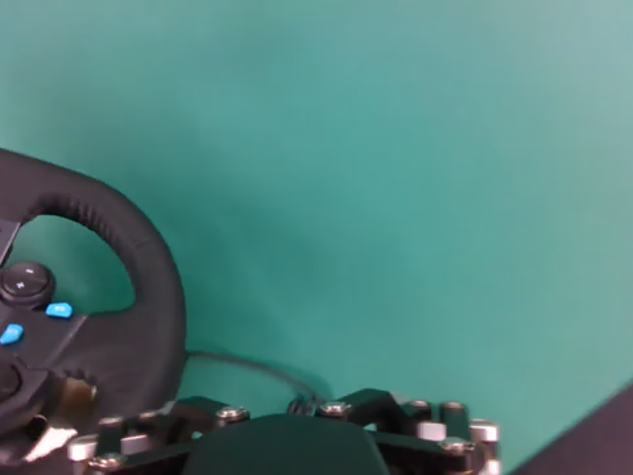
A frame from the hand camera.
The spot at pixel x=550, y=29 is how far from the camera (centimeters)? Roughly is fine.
51 cm.

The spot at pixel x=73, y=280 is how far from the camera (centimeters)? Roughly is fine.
48 cm.

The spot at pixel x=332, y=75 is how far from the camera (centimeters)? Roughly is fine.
49 cm.

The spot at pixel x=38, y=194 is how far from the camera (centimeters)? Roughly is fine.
39 cm.

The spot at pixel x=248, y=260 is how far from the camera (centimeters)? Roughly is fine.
49 cm.

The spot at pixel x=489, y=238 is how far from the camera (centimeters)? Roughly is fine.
50 cm.

